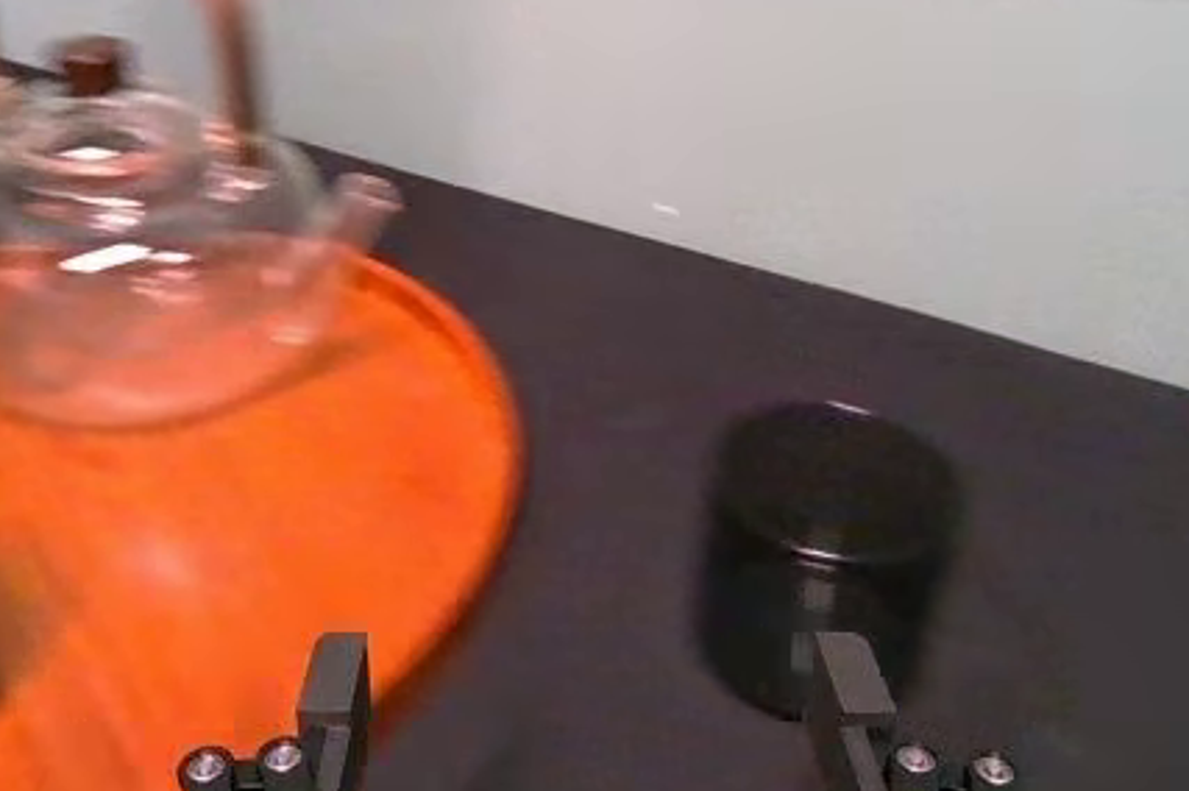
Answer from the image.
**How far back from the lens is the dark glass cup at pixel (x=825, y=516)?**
Estimated at 32.1 cm.

